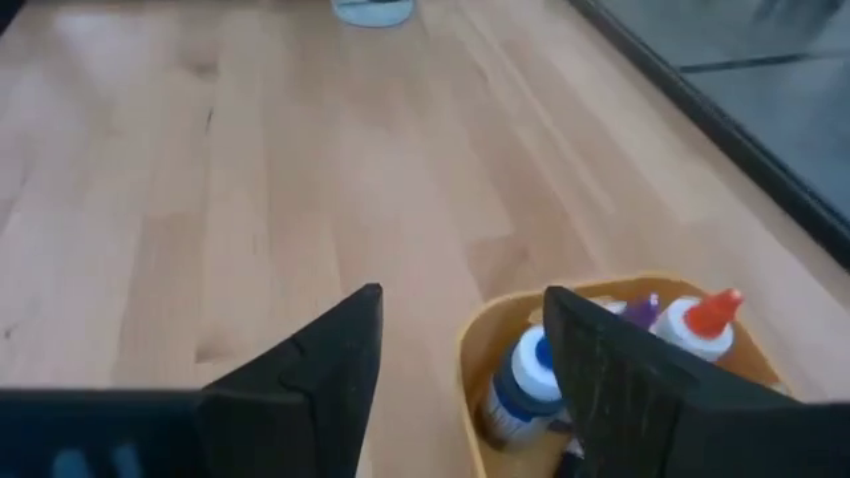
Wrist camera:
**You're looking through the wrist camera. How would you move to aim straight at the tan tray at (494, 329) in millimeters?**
right by 25; down by 65

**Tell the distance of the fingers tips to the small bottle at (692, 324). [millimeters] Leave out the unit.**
134

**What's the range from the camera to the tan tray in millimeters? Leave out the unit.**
219

